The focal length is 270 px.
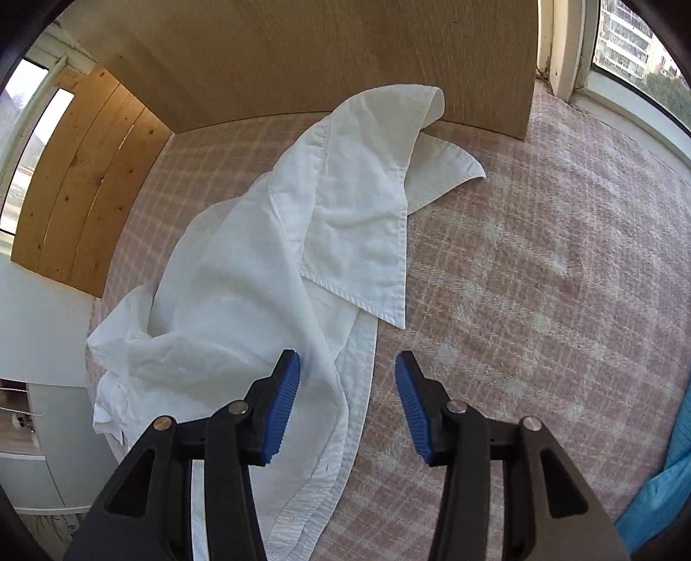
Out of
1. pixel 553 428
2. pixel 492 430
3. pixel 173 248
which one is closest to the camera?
pixel 492 430

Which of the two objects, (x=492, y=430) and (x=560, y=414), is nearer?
(x=492, y=430)

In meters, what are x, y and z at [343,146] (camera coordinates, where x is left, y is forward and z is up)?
(0.004, 0.169, 0.099)

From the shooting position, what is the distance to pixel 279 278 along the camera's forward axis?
144 millimetres

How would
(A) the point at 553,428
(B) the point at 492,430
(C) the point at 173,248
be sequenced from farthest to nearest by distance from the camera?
(C) the point at 173,248, (A) the point at 553,428, (B) the point at 492,430

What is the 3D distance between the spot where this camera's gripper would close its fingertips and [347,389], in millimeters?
45

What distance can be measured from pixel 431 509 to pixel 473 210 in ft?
0.70

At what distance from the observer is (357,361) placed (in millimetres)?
166

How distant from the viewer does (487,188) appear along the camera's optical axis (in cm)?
16.6

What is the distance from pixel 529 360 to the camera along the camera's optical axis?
136 millimetres

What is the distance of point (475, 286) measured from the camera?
0.16 meters

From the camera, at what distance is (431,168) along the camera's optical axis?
0.583 ft

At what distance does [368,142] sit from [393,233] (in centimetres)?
6.9

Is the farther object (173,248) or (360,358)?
(173,248)

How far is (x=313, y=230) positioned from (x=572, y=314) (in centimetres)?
19.0

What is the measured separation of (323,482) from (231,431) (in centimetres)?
11.8

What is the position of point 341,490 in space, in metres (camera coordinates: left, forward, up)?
(0.005, 0.148, -0.143)

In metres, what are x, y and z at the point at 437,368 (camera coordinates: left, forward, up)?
(-0.055, 0.154, -0.051)

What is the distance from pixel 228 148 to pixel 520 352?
14.00 inches

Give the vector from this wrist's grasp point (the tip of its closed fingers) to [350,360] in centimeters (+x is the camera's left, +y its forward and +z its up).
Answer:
(0.0, 3.8, -1.1)

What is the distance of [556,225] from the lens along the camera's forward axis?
14.5 centimetres

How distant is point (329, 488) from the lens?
14.4 cm

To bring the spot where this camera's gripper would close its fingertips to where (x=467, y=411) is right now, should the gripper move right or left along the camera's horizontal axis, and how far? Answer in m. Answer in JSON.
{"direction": "right", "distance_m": 0.038}

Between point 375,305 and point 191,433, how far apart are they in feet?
0.42

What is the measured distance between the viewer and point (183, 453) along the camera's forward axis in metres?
0.06

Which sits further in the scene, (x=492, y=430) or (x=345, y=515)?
(x=345, y=515)

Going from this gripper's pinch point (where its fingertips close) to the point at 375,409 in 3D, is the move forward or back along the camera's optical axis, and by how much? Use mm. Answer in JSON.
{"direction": "forward", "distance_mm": 30}
